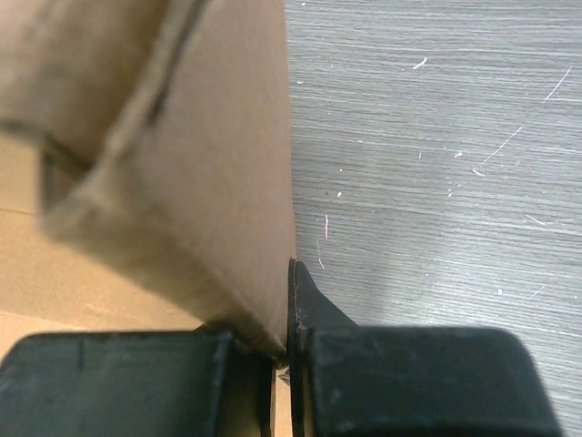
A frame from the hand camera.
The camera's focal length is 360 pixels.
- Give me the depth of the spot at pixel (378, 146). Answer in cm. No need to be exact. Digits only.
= 26
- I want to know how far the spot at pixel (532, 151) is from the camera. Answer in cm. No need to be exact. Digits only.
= 24
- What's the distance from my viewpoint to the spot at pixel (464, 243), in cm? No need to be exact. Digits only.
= 24
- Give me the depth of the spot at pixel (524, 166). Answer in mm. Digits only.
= 242
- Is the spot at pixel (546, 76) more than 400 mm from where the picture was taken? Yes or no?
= no
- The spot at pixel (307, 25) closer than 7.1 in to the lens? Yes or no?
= no
